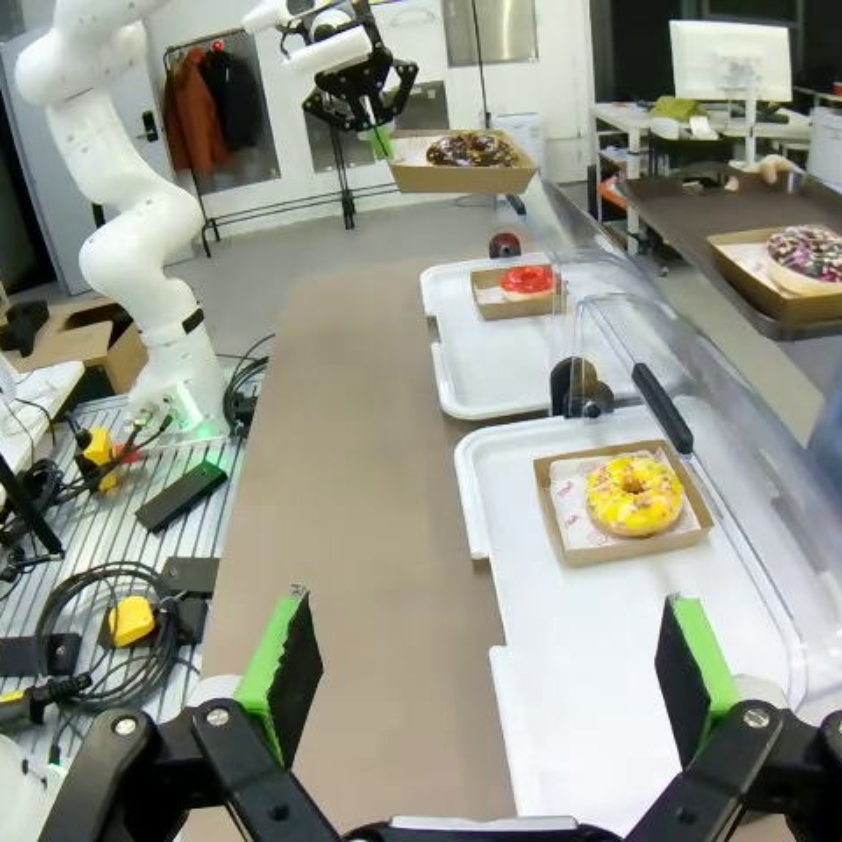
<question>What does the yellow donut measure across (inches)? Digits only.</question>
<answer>3.6</answer>
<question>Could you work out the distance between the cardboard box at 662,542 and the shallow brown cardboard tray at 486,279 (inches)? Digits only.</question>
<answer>24.1</answer>
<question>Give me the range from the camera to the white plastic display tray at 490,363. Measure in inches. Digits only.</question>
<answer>33.1</answer>
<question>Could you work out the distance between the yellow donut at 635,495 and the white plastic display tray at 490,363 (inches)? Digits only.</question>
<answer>12.8</answer>
